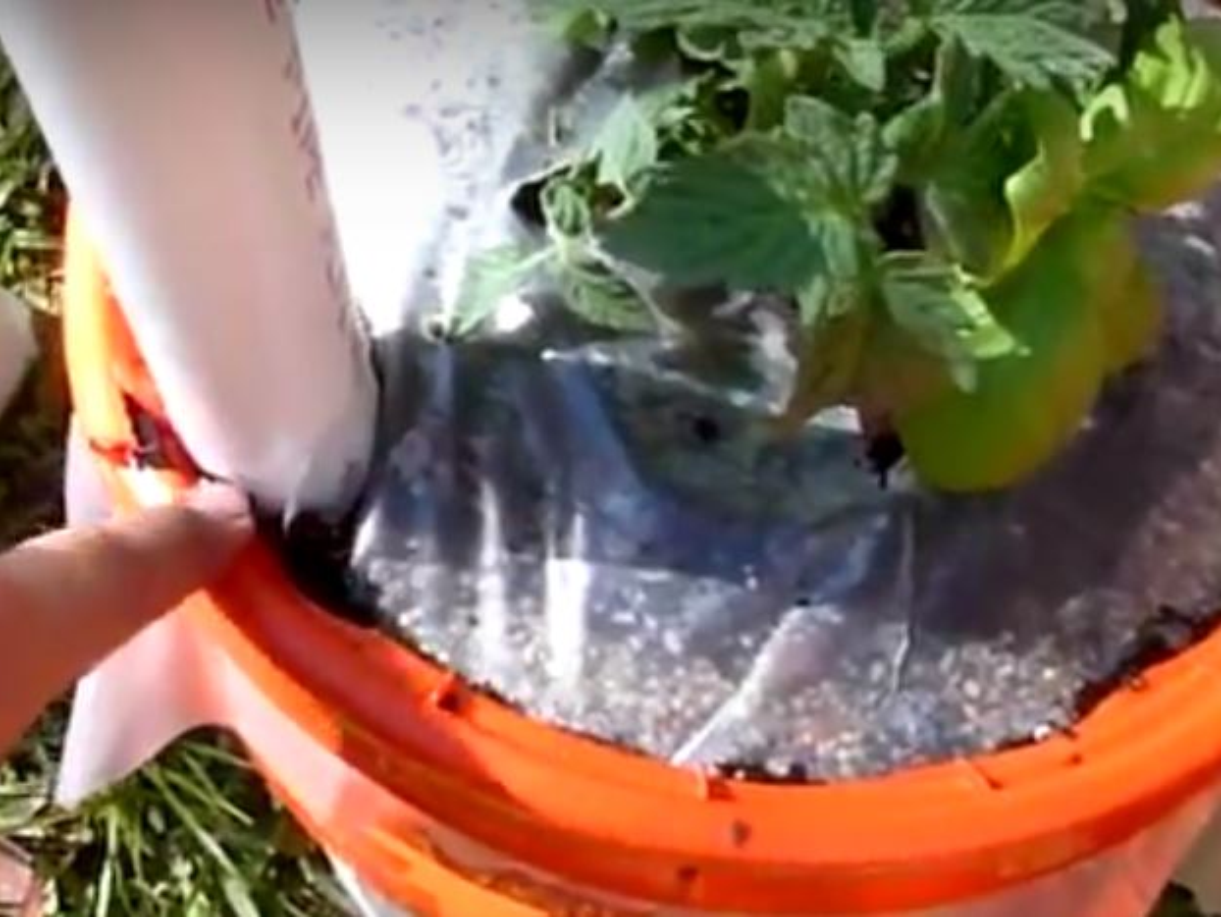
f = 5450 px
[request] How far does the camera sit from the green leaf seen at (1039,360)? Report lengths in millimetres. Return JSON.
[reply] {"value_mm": 1079}
